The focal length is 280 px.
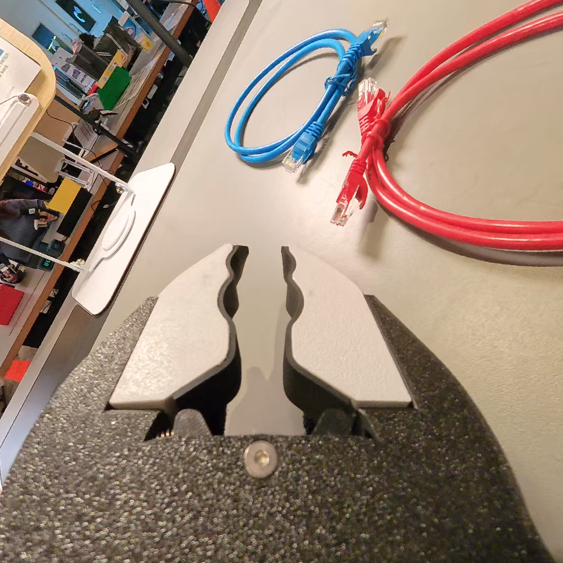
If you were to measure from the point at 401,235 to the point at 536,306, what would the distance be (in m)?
0.060

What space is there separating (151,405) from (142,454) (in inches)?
0.51

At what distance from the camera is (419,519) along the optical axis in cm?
4.6

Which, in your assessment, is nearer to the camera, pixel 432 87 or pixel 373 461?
pixel 373 461

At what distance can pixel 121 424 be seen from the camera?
0.190ft

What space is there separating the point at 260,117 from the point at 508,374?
0.951ft

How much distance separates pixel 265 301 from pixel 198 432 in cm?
13.0

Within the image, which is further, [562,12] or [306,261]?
[562,12]

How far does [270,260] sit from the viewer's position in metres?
0.197

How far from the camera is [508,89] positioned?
144 mm

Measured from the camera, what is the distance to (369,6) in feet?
0.792

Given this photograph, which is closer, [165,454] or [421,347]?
[165,454]

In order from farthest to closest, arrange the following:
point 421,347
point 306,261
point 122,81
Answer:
point 122,81, point 306,261, point 421,347

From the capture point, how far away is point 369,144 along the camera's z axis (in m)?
0.162

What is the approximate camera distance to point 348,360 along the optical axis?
0.075 metres

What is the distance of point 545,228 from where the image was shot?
10.8 cm

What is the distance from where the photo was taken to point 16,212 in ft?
5.334

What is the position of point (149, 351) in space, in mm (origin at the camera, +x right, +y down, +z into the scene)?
(-35, 18, 73)

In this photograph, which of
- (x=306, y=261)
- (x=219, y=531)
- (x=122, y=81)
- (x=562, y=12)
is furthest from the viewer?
(x=122, y=81)

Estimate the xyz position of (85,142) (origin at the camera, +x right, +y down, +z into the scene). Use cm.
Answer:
(-121.4, -86.9, 160.2)

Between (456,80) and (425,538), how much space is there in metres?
0.210

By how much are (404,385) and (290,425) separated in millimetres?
93

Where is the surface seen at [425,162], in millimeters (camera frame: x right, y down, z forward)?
(78, -66, 156)
